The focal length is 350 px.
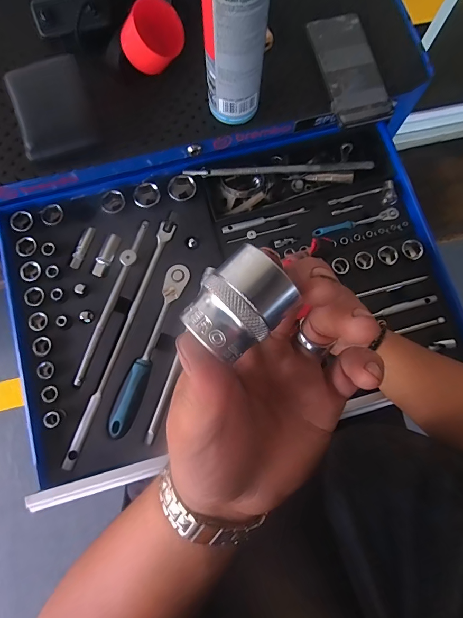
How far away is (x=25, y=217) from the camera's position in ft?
1.611

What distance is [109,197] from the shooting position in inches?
20.02

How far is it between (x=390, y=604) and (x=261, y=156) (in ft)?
1.651

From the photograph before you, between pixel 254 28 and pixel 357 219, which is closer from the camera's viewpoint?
pixel 254 28

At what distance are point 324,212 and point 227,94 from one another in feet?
0.681

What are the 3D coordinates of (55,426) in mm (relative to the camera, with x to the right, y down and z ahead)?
(-221, 147, 440)

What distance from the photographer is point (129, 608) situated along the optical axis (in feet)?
0.726

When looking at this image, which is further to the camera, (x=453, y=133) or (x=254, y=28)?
(x=453, y=133)

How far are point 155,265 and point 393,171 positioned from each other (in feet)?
1.249

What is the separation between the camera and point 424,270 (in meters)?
0.508

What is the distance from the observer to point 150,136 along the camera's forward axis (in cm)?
45.5

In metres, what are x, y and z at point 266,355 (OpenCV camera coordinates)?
(0.018, 0.024, 0.179)

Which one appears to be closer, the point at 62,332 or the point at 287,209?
the point at 62,332

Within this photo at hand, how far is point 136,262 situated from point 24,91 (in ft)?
0.760

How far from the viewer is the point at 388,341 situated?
1.277 feet

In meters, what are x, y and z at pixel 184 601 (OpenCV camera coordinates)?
(-0.030, 0.186, 0.223)

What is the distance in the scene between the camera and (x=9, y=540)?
50.98 inches

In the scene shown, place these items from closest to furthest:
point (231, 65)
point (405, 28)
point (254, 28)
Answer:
point (254, 28)
point (231, 65)
point (405, 28)

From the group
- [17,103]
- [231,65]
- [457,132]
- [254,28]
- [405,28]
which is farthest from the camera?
[457,132]

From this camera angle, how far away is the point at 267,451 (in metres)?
0.184

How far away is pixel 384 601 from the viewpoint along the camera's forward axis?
0.187 m

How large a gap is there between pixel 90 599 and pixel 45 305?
0.349 m

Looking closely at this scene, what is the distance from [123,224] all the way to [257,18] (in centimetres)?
29.6
